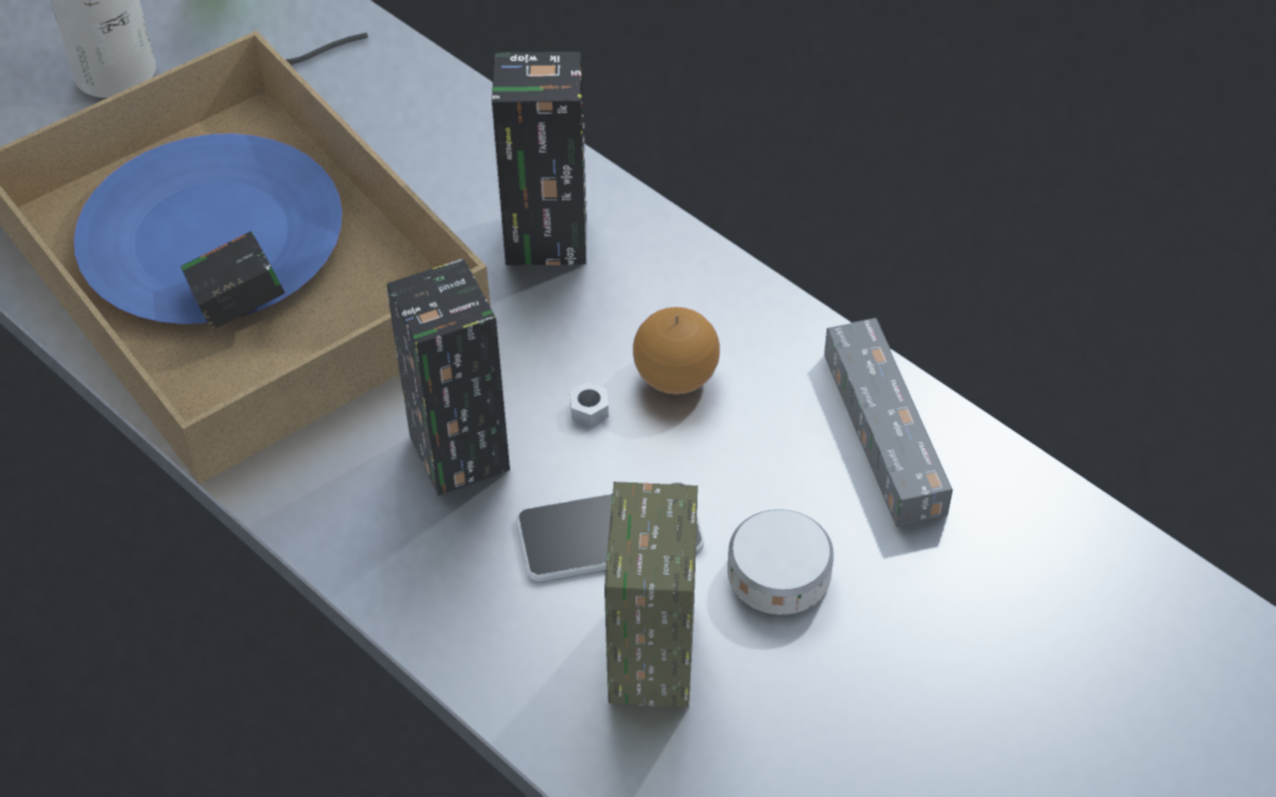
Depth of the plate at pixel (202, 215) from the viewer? 1.83 meters
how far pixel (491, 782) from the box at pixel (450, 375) 1.11 meters
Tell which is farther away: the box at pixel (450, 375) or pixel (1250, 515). Pixel (1250, 515)
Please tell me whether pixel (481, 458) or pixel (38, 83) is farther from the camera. Pixel (38, 83)
